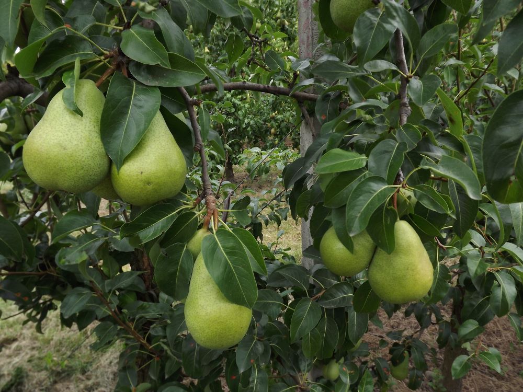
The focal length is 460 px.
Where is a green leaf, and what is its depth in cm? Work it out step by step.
Pixel: (127, 116)
Edge pixels: (116, 169), (136, 82)
Apparent size = √((136 − 116)² + (169 − 82)²) = 89 px
Actual size ≈ 7.8 cm
Distance = focal length × actual size ÷ apparent size = 460 × 7.8 ÷ 89 = 40.3 cm
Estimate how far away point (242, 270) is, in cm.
40.3
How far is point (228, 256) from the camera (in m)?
0.404
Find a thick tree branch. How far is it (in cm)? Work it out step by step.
Pixel: (203, 158)
Edge pixels: (184, 88), (215, 224)
Apparent size = √((215 − 184)² + (224 − 88)²) = 139 px
Actual size ≈ 13.9 cm
Distance = focal length × actual size ÷ apparent size = 460 × 13.9 ÷ 139 = 46.0 cm
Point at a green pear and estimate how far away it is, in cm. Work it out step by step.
Pixel: (68, 144)
Edge pixels: (54, 189), (88, 80)
Apparent size = √((88 − 54)² + (189 − 80)²) = 114 px
Actual size ≈ 9.9 cm
Distance = focal length × actual size ÷ apparent size = 460 × 9.9 ÷ 114 = 39.9 cm
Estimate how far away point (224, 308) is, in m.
0.428
